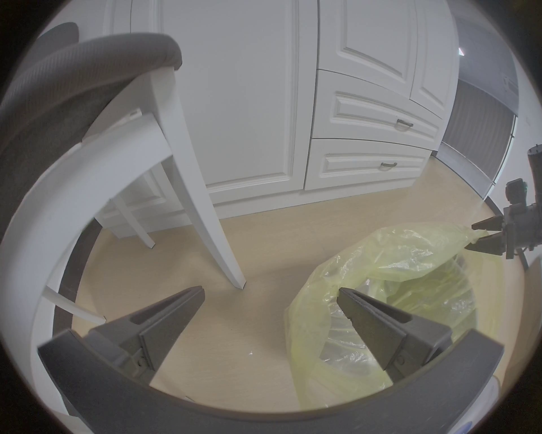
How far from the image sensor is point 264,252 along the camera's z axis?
0.431m

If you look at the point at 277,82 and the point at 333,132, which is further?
the point at 333,132

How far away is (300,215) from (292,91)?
388 mm

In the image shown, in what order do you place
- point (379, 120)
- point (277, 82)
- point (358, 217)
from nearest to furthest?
point (277, 82) < point (379, 120) < point (358, 217)

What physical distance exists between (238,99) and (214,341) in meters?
0.549

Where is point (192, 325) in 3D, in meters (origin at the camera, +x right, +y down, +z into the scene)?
(-0.194, 0.266, 0.282)

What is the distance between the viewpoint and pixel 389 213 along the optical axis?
1.746ft

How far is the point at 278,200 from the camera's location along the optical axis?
0.520 meters

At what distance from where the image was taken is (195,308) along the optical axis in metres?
0.076

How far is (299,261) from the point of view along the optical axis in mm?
407

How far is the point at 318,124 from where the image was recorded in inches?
13.44

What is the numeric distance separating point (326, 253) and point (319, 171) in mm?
261

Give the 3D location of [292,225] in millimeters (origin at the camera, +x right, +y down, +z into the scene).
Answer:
(74, 29, 499)

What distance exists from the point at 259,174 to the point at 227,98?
0.219 m

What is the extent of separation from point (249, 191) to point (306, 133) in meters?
0.237

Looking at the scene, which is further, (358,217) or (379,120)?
(358,217)

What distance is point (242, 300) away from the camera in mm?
334

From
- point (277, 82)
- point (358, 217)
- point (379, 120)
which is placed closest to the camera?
point (277, 82)

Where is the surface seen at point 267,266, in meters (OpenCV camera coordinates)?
(-0.010, 0.137, 0.400)

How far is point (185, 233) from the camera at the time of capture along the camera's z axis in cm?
47.9

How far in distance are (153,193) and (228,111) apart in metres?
0.316

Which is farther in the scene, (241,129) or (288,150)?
(288,150)

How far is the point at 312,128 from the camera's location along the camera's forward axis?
352 mm
